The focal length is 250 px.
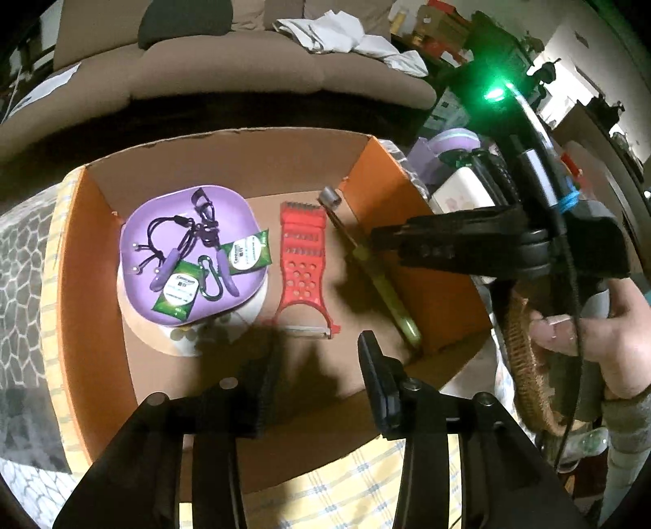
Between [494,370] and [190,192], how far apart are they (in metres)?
0.352

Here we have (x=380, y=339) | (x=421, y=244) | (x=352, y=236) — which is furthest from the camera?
(x=352, y=236)

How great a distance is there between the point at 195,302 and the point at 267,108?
2.579 feet

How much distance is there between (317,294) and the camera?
24.2 cm

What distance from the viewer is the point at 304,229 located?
0.888 feet

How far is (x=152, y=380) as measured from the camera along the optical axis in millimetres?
161

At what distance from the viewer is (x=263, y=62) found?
0.556 meters

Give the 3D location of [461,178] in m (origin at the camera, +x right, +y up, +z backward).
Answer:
(0.206, 0.135, -0.307)

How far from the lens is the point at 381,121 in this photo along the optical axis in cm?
97.8

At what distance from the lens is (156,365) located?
0.168 metres

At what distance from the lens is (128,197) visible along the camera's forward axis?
0.601 ft

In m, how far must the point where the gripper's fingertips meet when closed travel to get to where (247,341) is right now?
0.100

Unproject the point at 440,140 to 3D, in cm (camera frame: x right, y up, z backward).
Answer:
(20.2, 22.0, -34.7)

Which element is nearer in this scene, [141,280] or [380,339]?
[141,280]

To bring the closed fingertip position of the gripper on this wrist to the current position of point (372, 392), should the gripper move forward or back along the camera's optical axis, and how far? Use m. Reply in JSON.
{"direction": "back", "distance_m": 0.048}

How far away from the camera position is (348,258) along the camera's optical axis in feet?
0.907

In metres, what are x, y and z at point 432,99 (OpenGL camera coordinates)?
(0.535, 0.820, -0.903)

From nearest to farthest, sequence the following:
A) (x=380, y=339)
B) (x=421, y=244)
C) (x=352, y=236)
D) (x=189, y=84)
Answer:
(x=421, y=244), (x=380, y=339), (x=352, y=236), (x=189, y=84)

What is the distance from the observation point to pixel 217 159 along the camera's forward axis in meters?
0.205

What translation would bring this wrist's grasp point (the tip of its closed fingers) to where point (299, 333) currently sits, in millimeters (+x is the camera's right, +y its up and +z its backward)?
(-19, -22, -92)

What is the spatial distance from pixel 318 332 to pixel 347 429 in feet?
0.347

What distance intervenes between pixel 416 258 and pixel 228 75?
762mm

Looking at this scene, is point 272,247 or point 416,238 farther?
point 272,247

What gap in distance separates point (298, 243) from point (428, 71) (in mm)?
1259

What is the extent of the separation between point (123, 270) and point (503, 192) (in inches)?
18.02

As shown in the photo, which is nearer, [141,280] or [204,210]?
[141,280]

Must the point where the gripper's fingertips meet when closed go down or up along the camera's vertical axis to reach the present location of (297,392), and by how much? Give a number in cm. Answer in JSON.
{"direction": "down", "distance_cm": 7.0}
